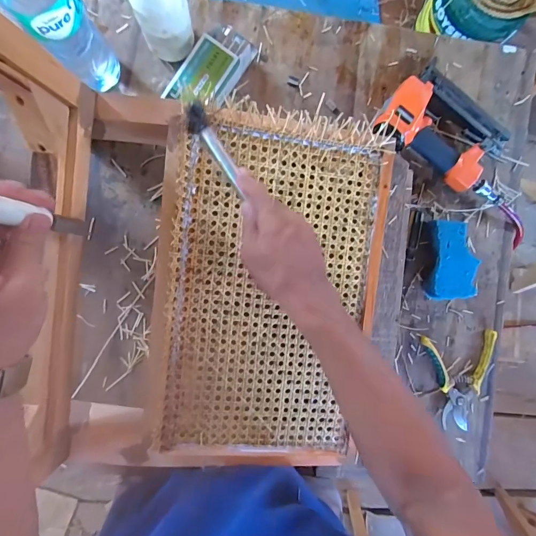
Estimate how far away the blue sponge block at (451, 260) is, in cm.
59.9
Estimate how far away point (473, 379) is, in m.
0.627
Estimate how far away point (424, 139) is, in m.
0.547
